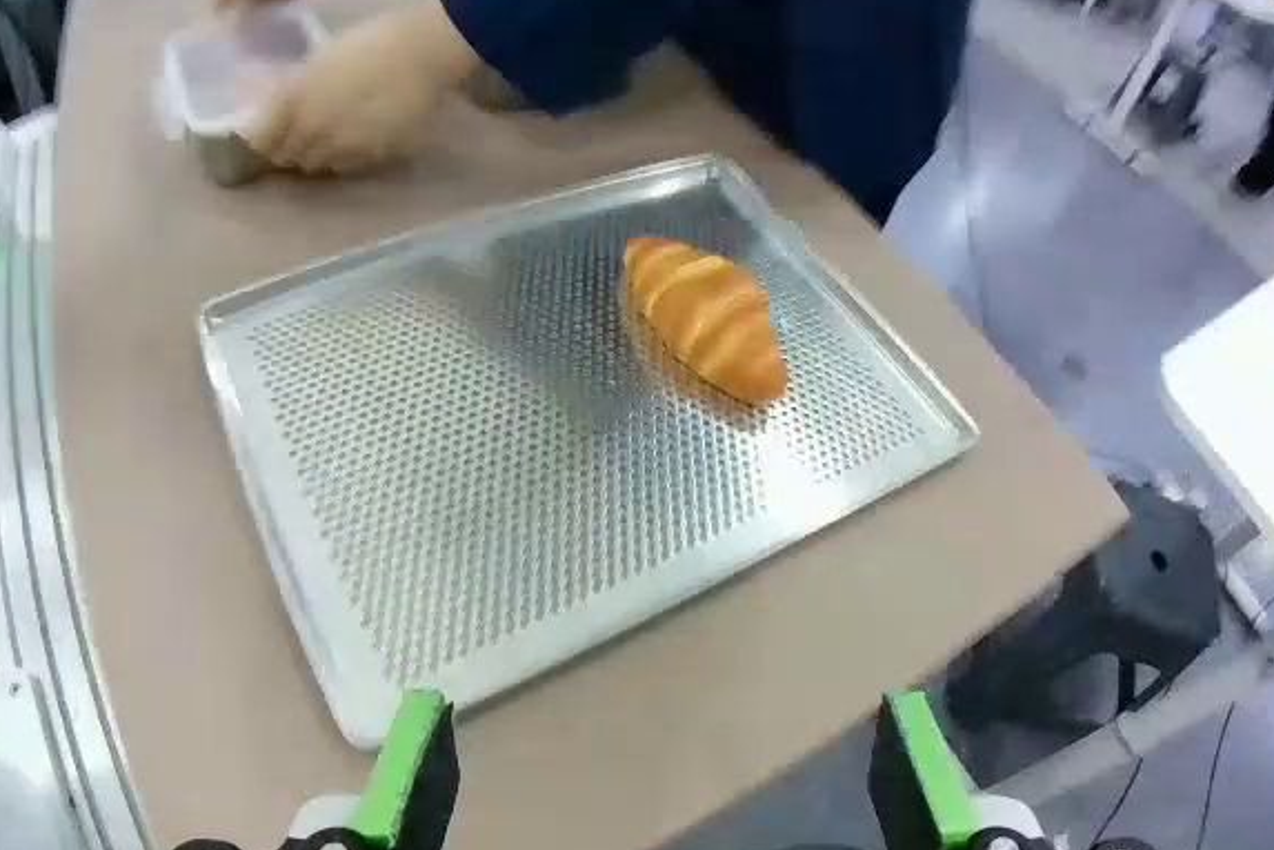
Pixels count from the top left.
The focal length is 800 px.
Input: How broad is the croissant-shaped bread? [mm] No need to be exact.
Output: 67 millimetres
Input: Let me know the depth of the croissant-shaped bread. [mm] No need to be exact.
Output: 458 millimetres
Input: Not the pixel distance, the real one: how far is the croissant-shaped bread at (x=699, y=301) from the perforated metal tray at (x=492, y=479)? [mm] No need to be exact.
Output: 156 millimetres
